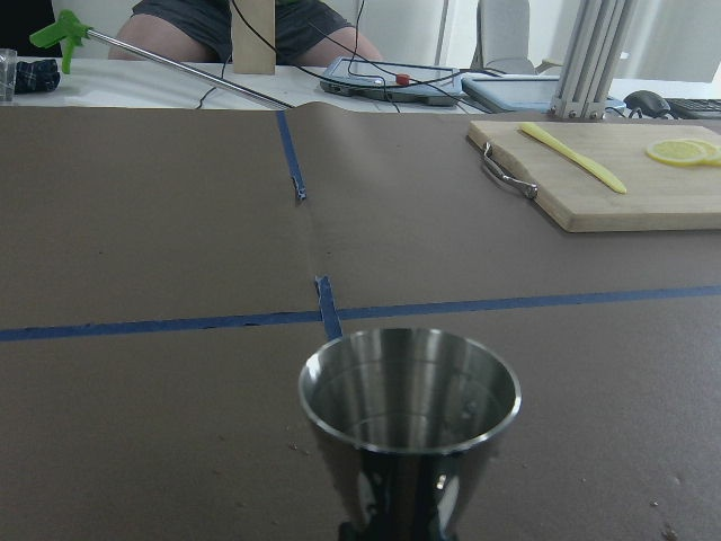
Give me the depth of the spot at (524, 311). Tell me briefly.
34.0 centimeters or so.
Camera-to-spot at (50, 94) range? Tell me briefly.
Close to 95.2 centimeters.
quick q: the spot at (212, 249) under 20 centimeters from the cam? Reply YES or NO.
NO
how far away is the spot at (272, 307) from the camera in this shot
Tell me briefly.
Its depth is about 32.2 centimeters.
